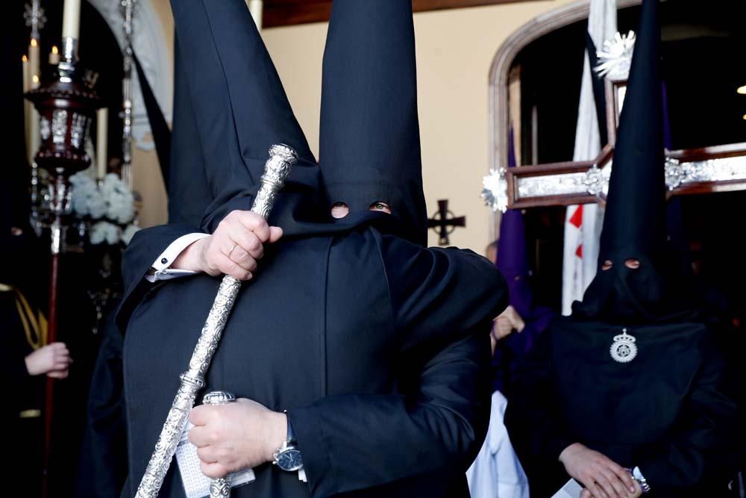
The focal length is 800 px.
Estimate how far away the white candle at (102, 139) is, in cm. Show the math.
Edges: (102, 107), (101, 179)
Real size ≈ 37.1 cm
Size in the image = √((102 - 101)² + (179 - 107)²) = 72 px
Depth = focal length · real size / size in the image = 800 · 37.1 / 72 = 412.2 cm
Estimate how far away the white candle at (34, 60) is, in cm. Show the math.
Edges: (33, 38), (34, 87)
Real size ≈ 23.3 cm
Size in the image = √((34 - 33)² + (87 - 38)²) = 49 px
Depth = focal length · real size / size in the image = 800 · 23.3 / 49 = 380.4 cm
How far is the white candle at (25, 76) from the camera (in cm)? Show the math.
Edges: (25, 54), (26, 91)
Real size ≈ 19.6 cm
Size in the image = √((26 - 25)² + (91 - 54)²) = 37 px
Depth = focal length · real size / size in the image = 800 · 19.6 / 37 = 423.8 cm
